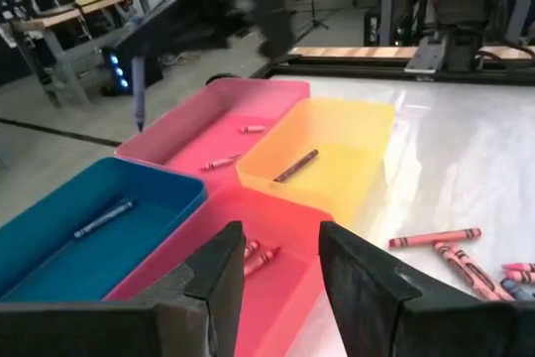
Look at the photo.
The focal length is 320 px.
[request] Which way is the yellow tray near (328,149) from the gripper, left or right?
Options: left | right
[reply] right
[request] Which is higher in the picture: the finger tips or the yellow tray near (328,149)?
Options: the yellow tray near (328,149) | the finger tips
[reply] the yellow tray near (328,149)
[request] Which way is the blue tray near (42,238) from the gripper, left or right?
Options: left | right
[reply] left
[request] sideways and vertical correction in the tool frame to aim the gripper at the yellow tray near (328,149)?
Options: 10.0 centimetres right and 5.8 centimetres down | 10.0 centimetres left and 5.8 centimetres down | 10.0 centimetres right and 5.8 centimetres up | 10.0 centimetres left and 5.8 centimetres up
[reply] 10.0 centimetres right and 5.8 centimetres down
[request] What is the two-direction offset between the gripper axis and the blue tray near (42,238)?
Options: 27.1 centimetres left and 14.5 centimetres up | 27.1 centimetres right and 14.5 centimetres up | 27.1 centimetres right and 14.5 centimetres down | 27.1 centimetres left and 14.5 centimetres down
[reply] 27.1 centimetres left and 14.5 centimetres down
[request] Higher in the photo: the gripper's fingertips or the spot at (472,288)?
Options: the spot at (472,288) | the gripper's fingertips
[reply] the gripper's fingertips
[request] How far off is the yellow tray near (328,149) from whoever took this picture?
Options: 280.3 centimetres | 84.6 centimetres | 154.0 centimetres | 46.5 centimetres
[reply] 46.5 centimetres
